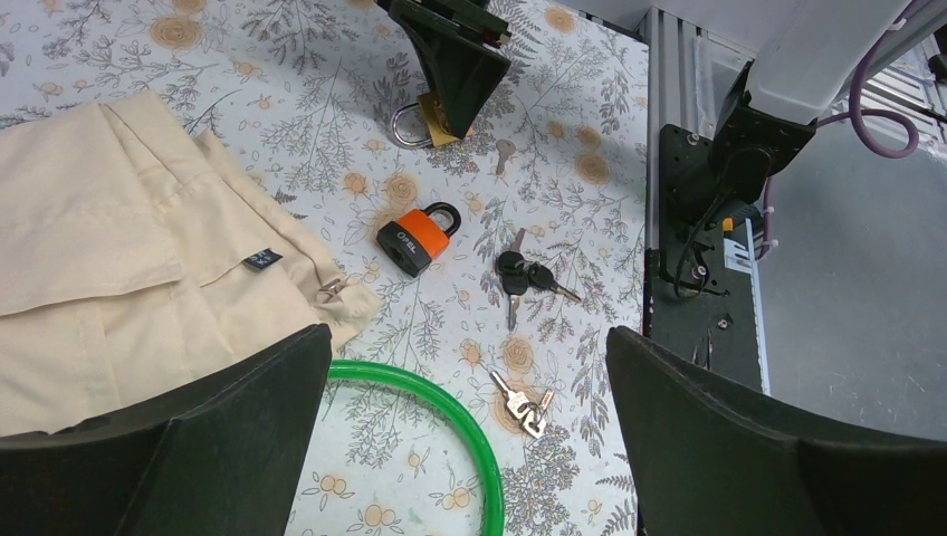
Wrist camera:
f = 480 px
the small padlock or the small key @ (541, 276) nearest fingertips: small padlock
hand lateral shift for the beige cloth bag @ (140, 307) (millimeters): 189 left
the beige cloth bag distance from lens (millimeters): 271
